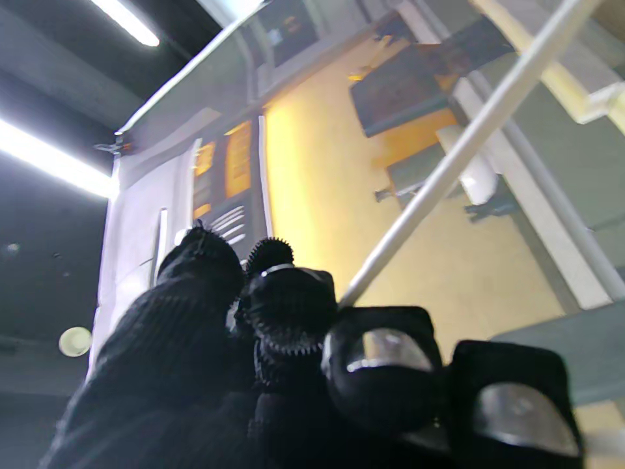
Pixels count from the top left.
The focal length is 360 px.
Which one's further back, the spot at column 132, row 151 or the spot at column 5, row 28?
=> The spot at column 5, row 28
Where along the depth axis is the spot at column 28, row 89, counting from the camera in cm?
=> 276.5 cm
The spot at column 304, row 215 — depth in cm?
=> 62.2 cm
